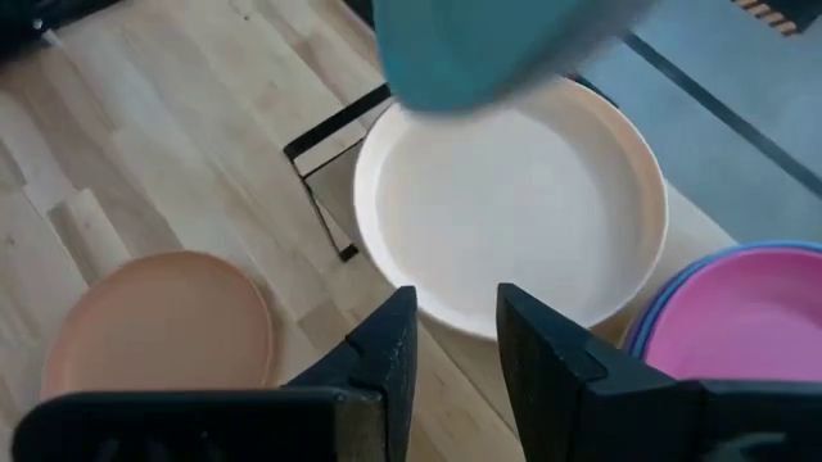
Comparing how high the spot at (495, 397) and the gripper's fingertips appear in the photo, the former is lower.
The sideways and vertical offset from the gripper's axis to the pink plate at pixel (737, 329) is 6 in to the right and 3 in down.
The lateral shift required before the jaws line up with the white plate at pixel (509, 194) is 2 in to the right.
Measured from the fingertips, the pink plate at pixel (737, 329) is 8 in away.
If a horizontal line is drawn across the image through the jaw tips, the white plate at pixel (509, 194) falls above it.
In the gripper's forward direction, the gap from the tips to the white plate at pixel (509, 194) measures 7 in.
